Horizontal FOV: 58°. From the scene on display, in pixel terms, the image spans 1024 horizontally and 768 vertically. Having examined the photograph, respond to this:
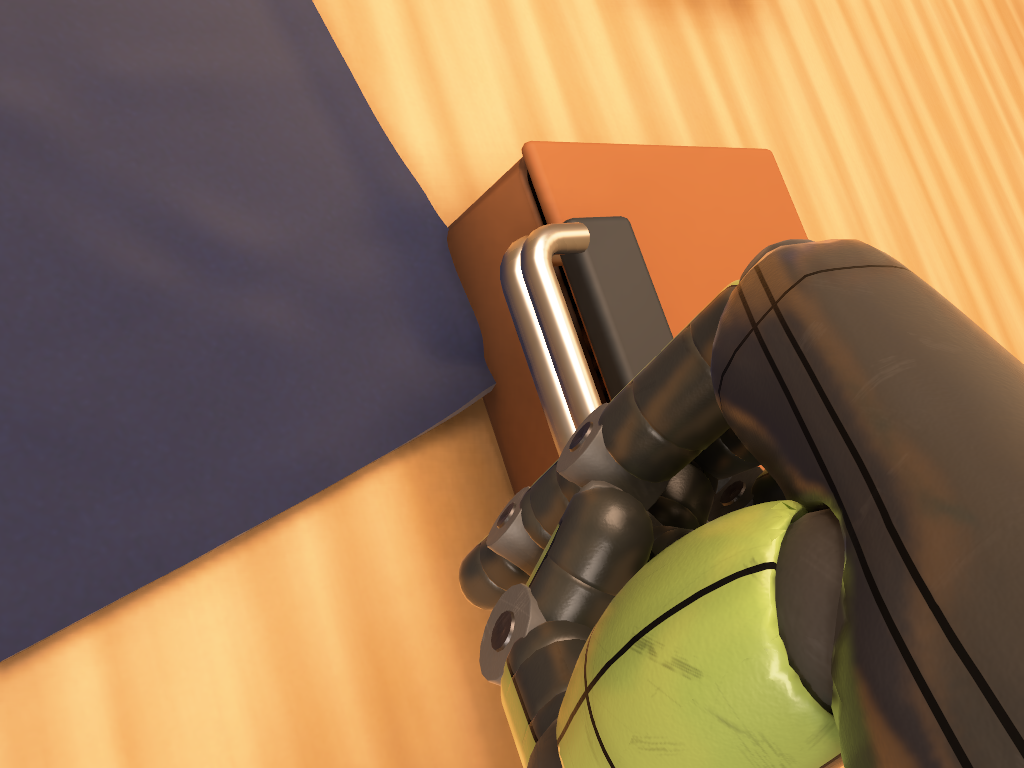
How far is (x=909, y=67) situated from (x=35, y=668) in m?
0.636

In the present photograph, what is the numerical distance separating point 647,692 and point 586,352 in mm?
189

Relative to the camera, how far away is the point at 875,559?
3.37 inches

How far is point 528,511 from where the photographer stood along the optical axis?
6.83 inches

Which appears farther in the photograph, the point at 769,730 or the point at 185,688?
the point at 185,688

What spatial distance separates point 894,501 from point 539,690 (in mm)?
66

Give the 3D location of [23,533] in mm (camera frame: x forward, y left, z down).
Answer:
(232, 123, 38)

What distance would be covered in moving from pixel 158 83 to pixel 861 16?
19.69 inches

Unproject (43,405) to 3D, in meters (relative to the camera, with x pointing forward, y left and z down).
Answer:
(0.244, 0.124, 0.006)

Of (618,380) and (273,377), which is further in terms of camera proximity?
(273,377)

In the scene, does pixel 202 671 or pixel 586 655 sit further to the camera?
pixel 202 671

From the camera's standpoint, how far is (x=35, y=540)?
0.233 meters

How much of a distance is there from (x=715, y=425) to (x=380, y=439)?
0.166 m

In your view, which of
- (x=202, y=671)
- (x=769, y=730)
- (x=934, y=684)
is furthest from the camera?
(x=202, y=671)

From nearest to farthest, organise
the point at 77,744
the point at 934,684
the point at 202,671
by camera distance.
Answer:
the point at 934,684 → the point at 77,744 → the point at 202,671

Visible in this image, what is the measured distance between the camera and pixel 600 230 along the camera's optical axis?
0.258 metres

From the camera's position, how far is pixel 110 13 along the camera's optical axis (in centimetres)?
29.7

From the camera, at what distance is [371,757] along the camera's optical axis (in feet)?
0.872

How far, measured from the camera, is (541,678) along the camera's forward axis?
137mm

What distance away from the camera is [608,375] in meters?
0.248

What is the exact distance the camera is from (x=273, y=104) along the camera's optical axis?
1.052 ft

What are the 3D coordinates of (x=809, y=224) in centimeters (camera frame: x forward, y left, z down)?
(49.5, -16.0, -8.6)

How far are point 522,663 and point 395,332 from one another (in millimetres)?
189
